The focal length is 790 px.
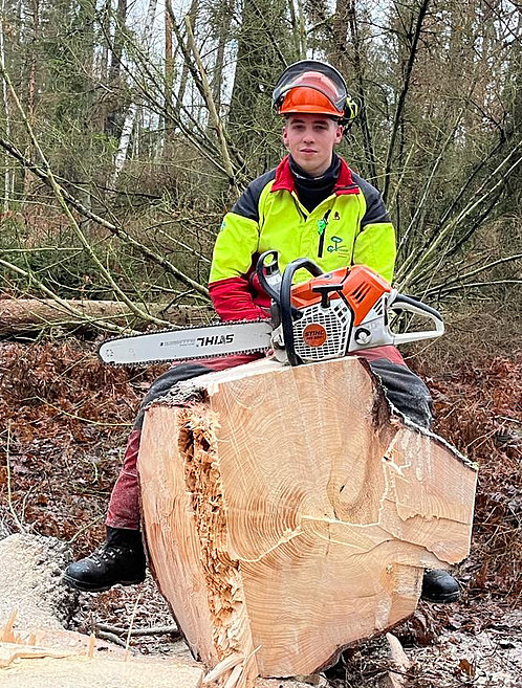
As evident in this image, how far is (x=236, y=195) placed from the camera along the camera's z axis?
231 inches

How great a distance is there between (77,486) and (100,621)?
170cm

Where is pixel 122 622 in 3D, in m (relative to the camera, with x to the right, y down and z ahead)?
(-0.58, 1.16, 3.31)

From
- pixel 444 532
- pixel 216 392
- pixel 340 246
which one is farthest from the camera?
pixel 340 246

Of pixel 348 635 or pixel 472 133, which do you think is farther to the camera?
pixel 472 133

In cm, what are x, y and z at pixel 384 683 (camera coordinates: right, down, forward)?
(42, 116, 271)

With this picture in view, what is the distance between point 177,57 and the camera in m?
5.88

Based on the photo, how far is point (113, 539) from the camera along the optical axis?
2.83m

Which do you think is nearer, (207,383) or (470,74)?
(207,383)

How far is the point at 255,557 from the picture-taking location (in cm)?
221

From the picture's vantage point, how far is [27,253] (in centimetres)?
642

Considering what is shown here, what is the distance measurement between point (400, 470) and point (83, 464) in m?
3.32

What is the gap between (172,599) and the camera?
2.38 m

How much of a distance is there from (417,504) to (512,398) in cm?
463

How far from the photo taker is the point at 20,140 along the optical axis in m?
7.59

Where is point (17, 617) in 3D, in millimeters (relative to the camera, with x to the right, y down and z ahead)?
(-830, 931, 2697)

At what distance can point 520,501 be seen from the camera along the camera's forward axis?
453 centimetres

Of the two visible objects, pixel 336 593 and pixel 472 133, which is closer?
pixel 336 593

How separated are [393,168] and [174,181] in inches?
77.9

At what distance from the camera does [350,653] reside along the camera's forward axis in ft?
9.23

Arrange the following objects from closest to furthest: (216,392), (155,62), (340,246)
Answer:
1. (216,392)
2. (340,246)
3. (155,62)

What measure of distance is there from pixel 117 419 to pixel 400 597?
12.5 ft

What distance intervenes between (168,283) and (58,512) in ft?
9.33
